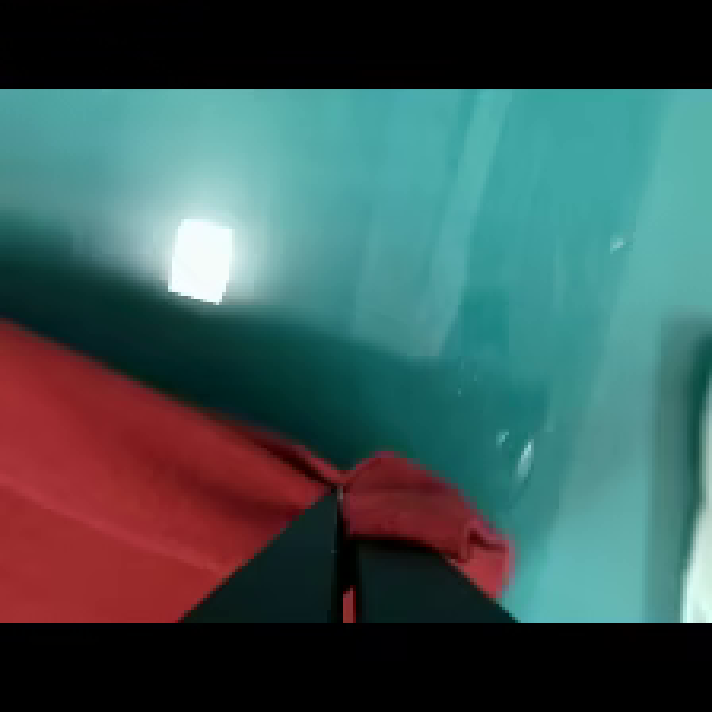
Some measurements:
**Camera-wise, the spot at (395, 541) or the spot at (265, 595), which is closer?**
The spot at (265, 595).

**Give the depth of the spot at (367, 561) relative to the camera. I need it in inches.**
5.0 inches.

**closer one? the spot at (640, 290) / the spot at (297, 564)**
The spot at (297, 564).

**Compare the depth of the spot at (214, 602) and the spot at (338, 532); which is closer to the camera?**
The spot at (214, 602).

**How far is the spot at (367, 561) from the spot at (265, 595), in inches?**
0.9 inches.

